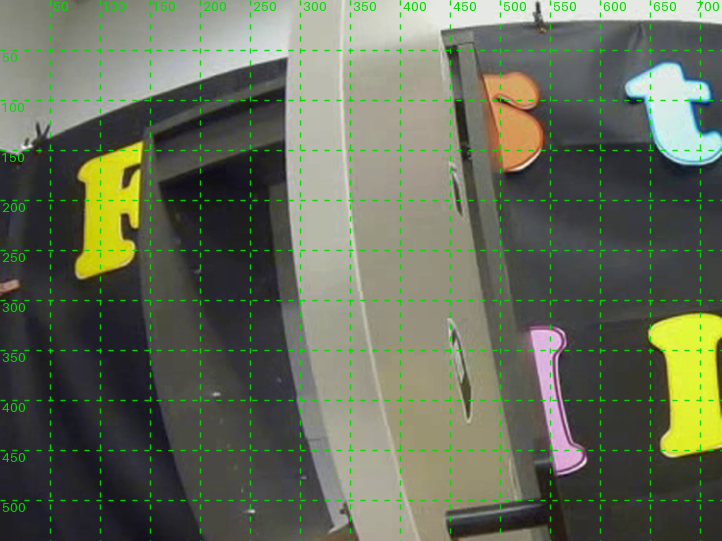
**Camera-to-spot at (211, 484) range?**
Looks like 555mm.

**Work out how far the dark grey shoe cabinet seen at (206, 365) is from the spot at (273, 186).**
Best guess: 369mm.

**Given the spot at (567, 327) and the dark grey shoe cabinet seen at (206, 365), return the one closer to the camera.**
The closer one is the dark grey shoe cabinet seen at (206, 365).

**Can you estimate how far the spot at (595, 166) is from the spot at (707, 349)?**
Just about 468mm.

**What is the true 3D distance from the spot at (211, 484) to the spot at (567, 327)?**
695mm or so.

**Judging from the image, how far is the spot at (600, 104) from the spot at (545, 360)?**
Around 603mm, point to point.

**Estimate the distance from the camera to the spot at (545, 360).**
Roughly 949mm from the viewpoint.

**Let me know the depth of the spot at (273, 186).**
I'd estimate 875mm.

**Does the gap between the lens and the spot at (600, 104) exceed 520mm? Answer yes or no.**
yes

